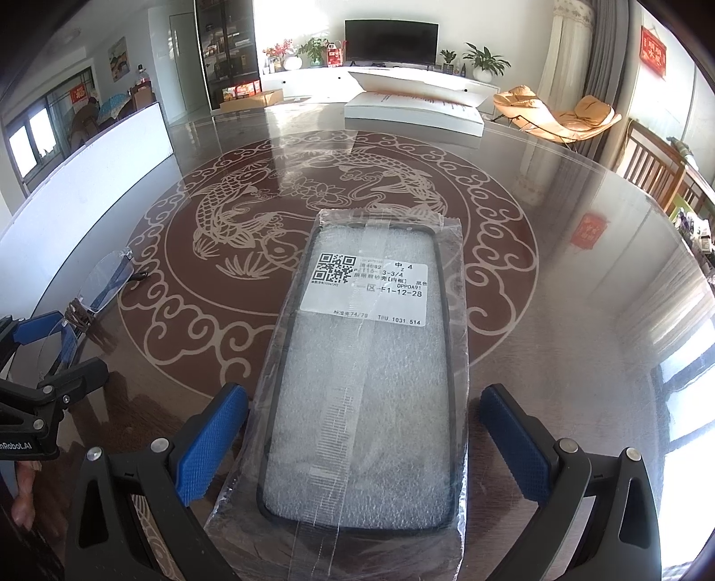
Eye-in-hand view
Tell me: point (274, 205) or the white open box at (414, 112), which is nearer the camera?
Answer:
Point (274, 205) is closer.
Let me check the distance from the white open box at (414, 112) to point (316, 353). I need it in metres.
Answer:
Best guess: 0.367 metres.
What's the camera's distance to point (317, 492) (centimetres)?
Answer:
It's about 7.9 centimetres away.
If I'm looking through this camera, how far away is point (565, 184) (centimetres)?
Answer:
I'd say 24.8 centimetres.
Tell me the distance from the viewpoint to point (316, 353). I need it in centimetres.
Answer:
I'd say 11.2 centimetres.
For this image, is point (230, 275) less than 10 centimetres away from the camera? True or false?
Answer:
False.
